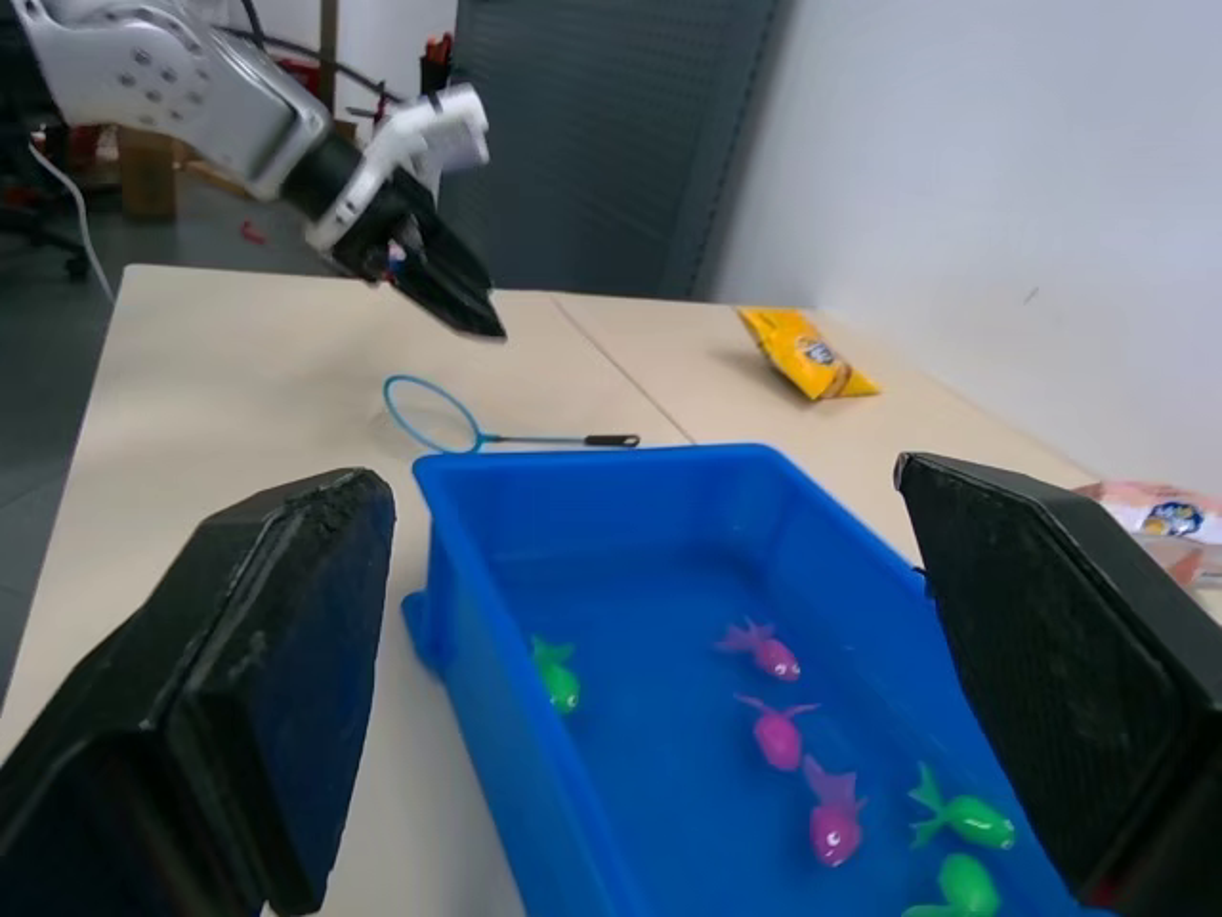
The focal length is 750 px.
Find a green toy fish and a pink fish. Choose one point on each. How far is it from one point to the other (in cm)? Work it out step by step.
Green toy fish: pixel (965, 883), depth ≈ 24.8 cm
Pink fish: pixel (833, 820), depth ≈ 26.2 cm
Gap in the image plane ≈ 4.3 cm
Depth gap = 26.2 - 24.8 = 1.4 cm
Straight-line distance = √(gap in the image plane² + depth gap²) = √(4.3² + 1.4²) = 4.5 cm
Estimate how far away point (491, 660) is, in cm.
23.8
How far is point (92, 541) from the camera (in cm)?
33.8
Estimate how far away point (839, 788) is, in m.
0.276
